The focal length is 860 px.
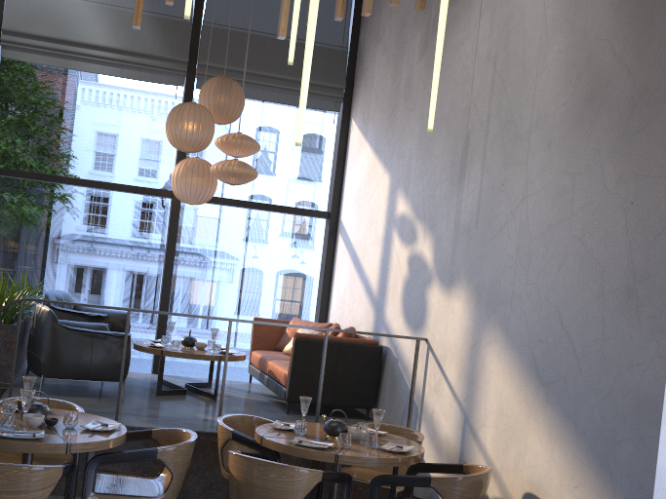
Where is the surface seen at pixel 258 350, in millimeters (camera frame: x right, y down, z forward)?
(-826, 1125, 9587)

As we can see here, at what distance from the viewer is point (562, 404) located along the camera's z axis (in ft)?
16.0

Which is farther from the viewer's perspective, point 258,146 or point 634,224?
point 258,146

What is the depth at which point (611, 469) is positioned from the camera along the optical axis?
4355mm

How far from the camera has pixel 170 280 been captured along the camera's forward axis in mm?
9520

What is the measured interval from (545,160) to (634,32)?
1.01m

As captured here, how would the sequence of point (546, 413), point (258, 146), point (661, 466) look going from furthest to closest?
point (258, 146)
point (546, 413)
point (661, 466)

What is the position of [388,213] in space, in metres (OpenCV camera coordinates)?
(0.53, -0.34, 8.29)

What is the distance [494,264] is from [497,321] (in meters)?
0.40

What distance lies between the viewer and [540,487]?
4.99 m

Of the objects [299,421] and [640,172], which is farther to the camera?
[299,421]

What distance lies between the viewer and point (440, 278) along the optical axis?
6842mm

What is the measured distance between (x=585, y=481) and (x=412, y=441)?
142 cm

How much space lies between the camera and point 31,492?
3.92 metres

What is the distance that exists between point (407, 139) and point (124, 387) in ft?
11.1

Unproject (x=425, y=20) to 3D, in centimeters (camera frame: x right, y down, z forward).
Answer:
(84, -207, 793)

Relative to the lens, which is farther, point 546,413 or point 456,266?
point 456,266

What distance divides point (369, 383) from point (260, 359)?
5.12ft

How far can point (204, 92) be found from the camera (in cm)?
854

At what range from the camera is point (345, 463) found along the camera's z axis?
5006mm

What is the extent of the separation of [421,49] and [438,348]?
2869mm

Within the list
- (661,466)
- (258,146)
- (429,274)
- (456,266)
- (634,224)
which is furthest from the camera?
(258,146)

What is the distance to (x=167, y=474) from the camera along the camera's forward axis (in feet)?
17.1
